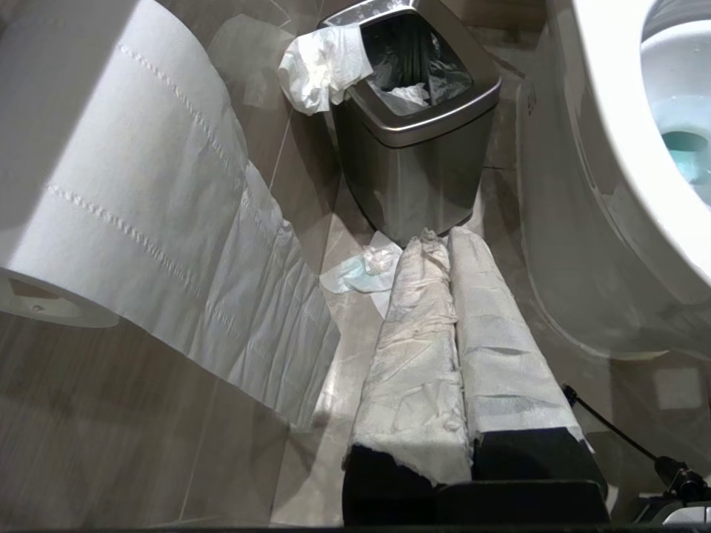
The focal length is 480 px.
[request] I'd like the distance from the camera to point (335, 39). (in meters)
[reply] 0.586 m
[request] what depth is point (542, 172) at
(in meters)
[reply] 0.713 m
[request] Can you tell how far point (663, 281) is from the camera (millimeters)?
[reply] 362 mm
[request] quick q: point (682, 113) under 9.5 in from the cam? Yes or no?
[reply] no
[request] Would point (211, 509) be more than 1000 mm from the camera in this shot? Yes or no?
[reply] no
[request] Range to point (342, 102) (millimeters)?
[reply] 609 mm
